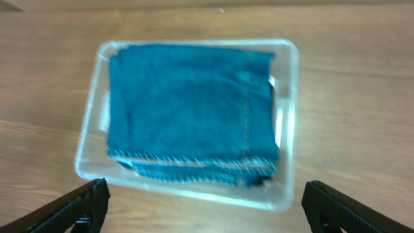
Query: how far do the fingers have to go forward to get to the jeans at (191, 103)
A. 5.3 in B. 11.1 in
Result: B.
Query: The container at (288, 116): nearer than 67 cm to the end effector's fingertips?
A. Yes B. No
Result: A.
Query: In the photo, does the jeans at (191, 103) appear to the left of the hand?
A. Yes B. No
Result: A.
